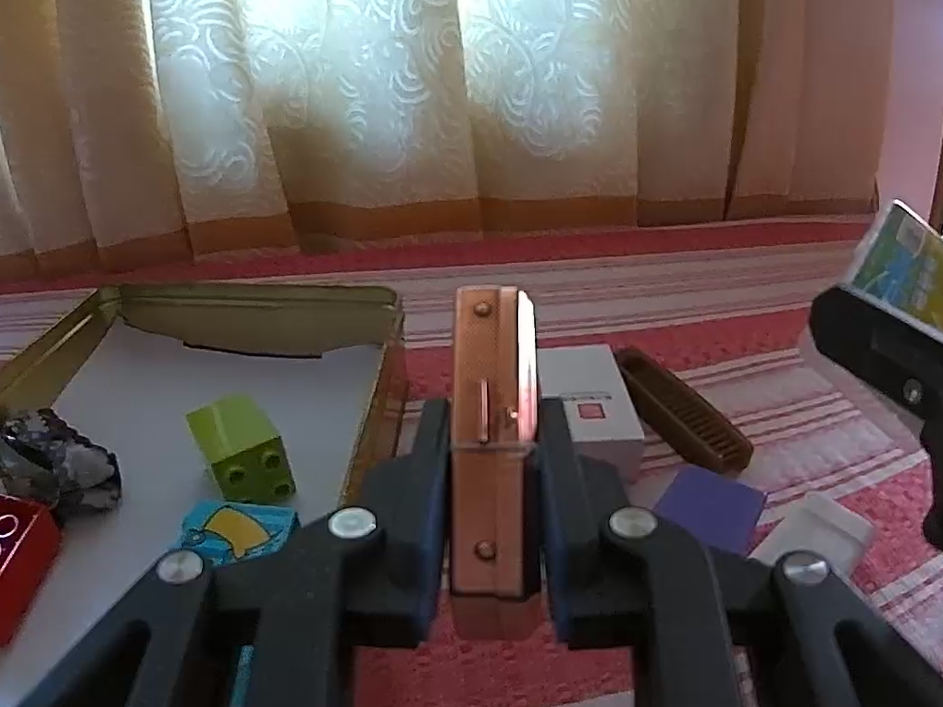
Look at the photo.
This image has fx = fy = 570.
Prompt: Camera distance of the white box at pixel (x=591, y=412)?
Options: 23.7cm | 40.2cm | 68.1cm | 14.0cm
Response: 23.7cm

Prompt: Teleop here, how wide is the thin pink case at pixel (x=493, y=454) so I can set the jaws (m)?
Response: 0.015m

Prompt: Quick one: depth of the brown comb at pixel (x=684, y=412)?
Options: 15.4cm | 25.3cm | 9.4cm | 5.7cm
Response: 25.3cm

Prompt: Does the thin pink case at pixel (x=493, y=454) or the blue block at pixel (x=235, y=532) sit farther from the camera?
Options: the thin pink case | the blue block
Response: the blue block

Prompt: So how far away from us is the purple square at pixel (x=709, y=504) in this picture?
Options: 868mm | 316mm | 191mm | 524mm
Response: 191mm

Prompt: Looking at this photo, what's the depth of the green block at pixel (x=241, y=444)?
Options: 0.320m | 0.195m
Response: 0.195m

